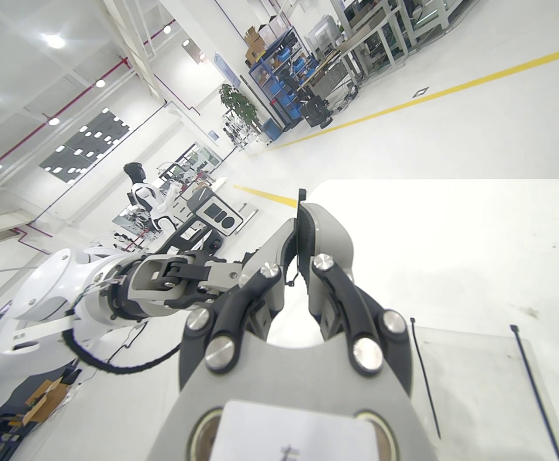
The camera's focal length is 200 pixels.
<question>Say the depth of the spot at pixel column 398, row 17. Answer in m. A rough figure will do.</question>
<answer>2.89 metres from the camera.</answer>
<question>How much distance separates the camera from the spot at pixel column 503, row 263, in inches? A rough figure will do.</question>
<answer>Looks like 9 inches.</answer>
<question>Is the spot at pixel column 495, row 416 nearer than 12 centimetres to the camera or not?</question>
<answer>no</answer>
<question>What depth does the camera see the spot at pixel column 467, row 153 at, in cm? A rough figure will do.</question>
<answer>Roughly 122 centimetres.</answer>
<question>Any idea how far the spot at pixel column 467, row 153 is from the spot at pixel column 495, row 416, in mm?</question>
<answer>About 1496 millimetres.</answer>
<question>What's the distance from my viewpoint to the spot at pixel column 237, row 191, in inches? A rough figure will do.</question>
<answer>168 inches or so.</answer>
